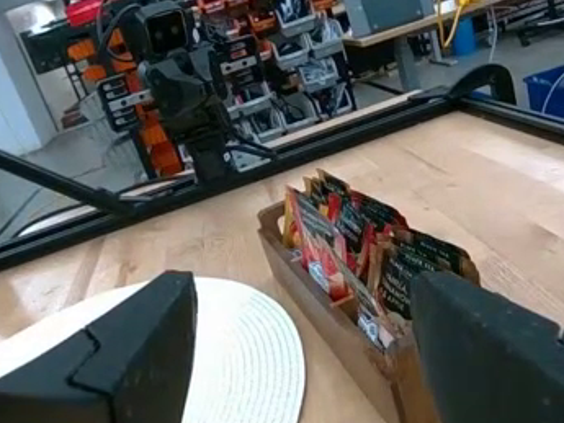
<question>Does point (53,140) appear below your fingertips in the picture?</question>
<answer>no</answer>
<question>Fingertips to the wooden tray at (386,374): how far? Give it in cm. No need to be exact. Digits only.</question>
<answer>18</answer>
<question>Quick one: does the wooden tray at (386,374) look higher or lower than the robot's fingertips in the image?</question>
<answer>lower</answer>
